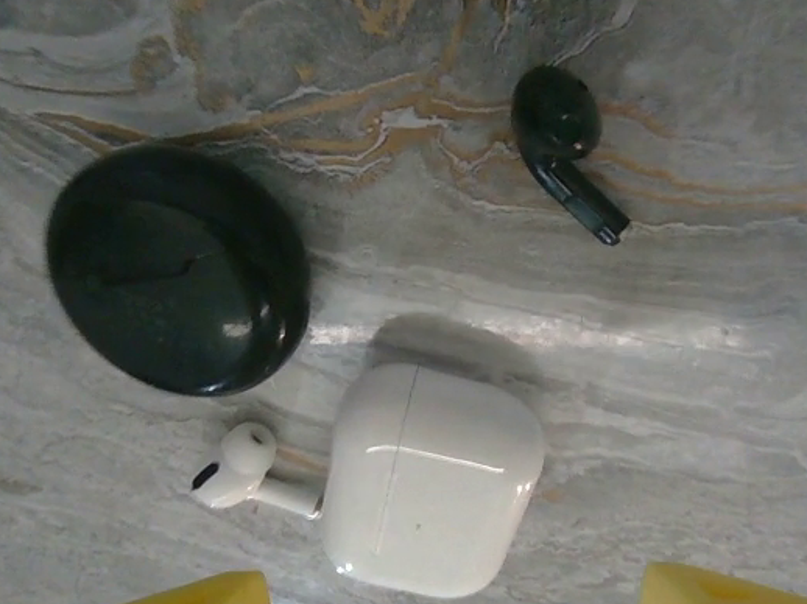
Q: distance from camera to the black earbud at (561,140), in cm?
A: About 9.3 cm.
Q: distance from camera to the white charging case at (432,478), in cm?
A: About 12.5 cm.
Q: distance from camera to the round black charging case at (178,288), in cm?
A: About 10.9 cm.
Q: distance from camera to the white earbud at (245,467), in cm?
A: About 14.3 cm.
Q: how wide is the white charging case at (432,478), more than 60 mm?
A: no
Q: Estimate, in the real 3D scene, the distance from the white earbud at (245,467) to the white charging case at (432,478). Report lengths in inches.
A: Straight line: 1.9 in.
